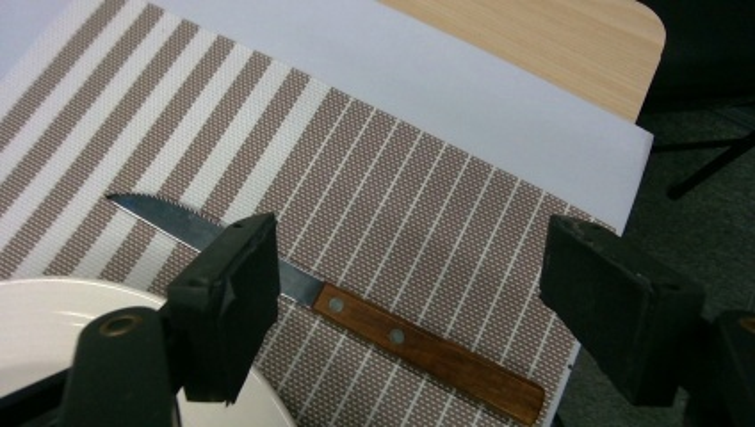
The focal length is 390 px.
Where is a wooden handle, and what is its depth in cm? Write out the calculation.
Position in the image: (506, 392)
Endpoints: (421, 369), (437, 337)
Span in the image = √((437 − 421)² + (369 − 337)²) = 36 px
Physical span ≈ 1.4 cm
Depth = focal length × physical span ÷ span in the image = 390 × 1.4 ÷ 36 = 15.2 cm
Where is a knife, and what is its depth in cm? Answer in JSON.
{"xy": [476, 376], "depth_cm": 15.0}
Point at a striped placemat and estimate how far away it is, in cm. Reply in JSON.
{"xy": [148, 109], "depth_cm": 19.1}
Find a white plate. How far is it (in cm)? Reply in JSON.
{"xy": [50, 305], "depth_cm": 13.6}
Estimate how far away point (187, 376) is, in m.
0.069
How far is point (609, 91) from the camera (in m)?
0.222
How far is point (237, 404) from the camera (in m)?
0.128
